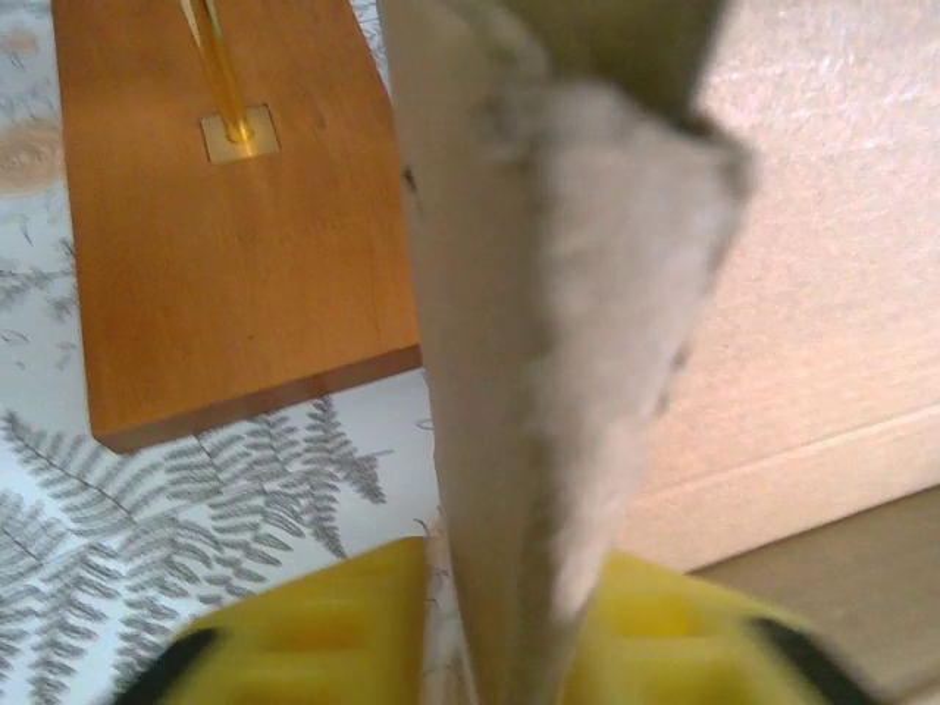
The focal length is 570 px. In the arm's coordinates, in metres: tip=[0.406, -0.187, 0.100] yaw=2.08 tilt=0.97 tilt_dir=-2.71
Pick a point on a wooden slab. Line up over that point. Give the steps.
Wooden slab: pixel (246, 285)
Spot straight below the gripper: (458, 610)
Error right in the picture ≈ -0.070 m
Error up in the picture ≈ 0.094 m
Picture right, in the arm's axes = (cos(yaw), sin(yaw)) = (cos(2.08), sin(2.08)) = (-0.487, 0.873)
Picture up, in the arm's axes = (-sin(yaw), cos(yaw)) = (-0.873, -0.487)
Move = error right × picture right + error up × picture up = -0.070 × (-0.487, 0.873) + 0.094 × (-0.873, -0.487) = (-0.048, -0.107) m
New position = tip + move = (0.406, -0.187) + (-0.048, -0.107) = (0.358, -0.294) m
Distance to move = √((-0.048)² + (-0.107)²) = 0.117 m
Lined up before the move (within 0.02 m)? 0.117 ≥ 0.02, so no
